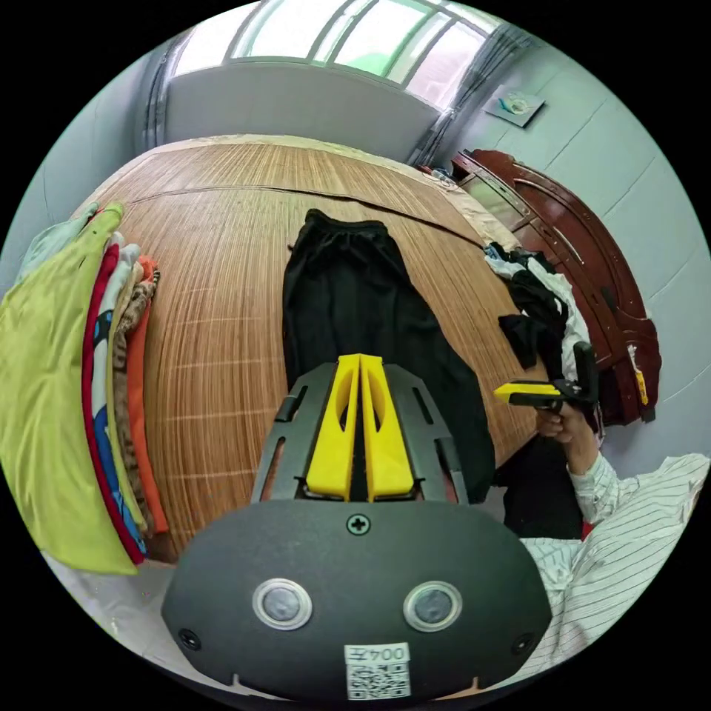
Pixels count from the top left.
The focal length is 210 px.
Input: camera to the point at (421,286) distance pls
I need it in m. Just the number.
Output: 0.644
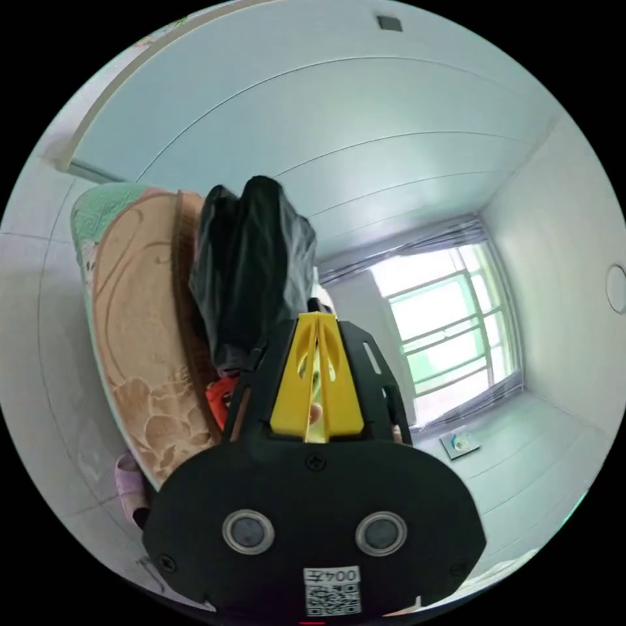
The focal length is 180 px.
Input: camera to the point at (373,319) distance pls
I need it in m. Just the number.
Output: 3.758
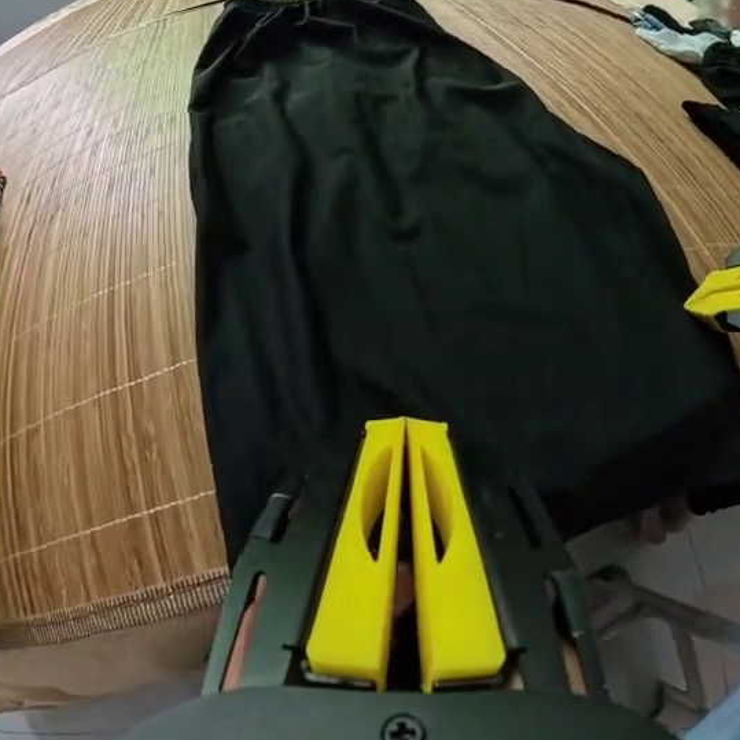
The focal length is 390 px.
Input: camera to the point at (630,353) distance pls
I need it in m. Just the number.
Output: 0.264
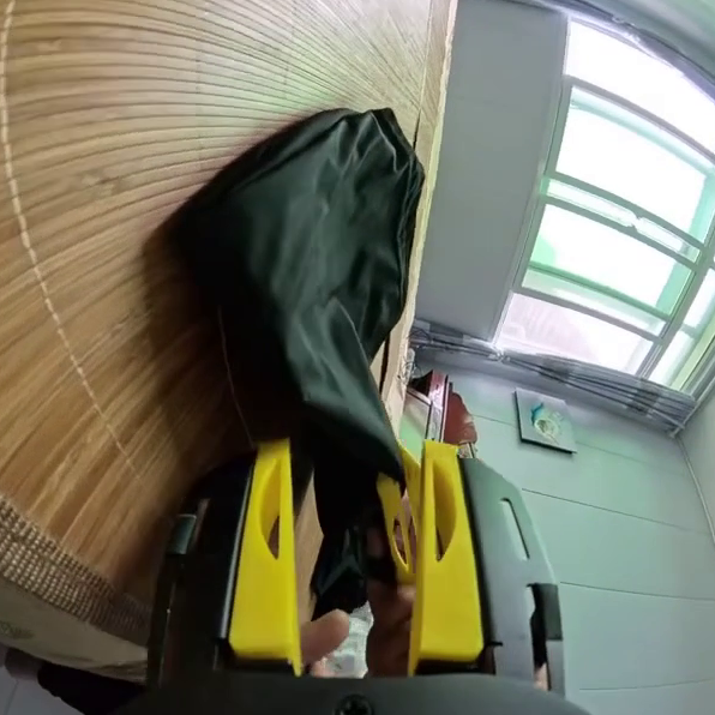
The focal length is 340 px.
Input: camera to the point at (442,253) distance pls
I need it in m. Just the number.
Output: 3.415
